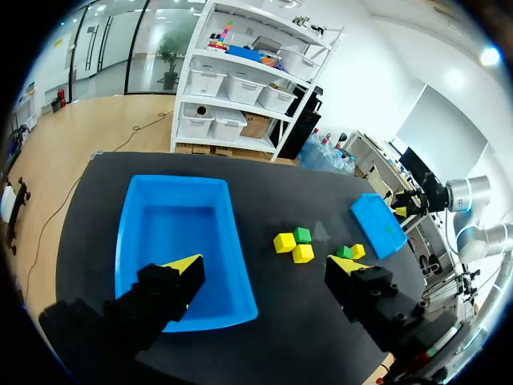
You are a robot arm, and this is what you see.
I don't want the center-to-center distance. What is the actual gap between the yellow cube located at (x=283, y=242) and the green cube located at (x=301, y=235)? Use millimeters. 14
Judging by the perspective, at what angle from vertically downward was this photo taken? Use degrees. 48
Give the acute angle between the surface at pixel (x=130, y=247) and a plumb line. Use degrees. 5
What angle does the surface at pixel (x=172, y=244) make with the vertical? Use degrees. 90
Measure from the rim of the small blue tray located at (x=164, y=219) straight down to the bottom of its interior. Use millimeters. 72
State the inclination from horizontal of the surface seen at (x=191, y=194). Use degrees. 90
